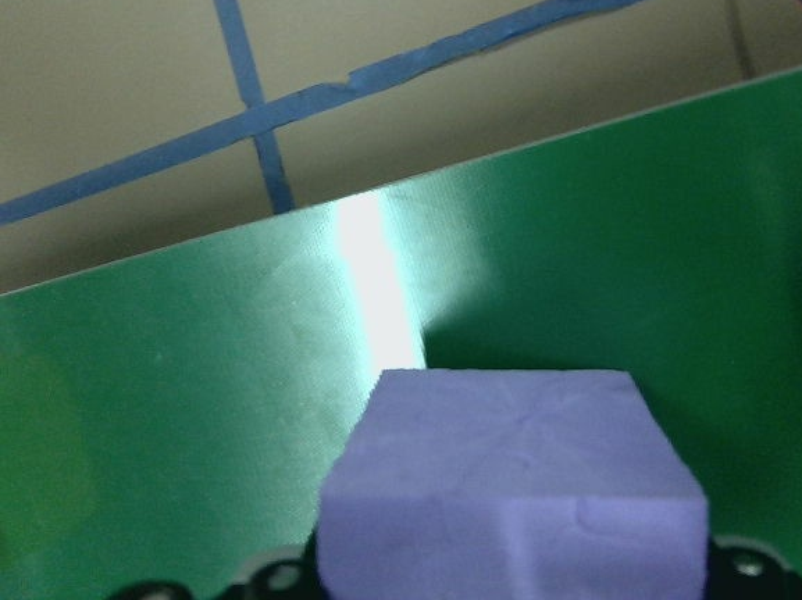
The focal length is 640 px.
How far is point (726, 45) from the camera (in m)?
0.190
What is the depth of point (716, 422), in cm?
14.2
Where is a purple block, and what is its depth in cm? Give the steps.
Location: (508, 488)
Edges: (323, 484), (698, 484)
Size in pixels = 698 - 323 = 375 px
Real size ≈ 6.5 cm
Distance from the camera = focal length × real size / size in pixels = 640 × 6.5 / 375 = 11.1 cm
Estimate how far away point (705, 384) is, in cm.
14.2
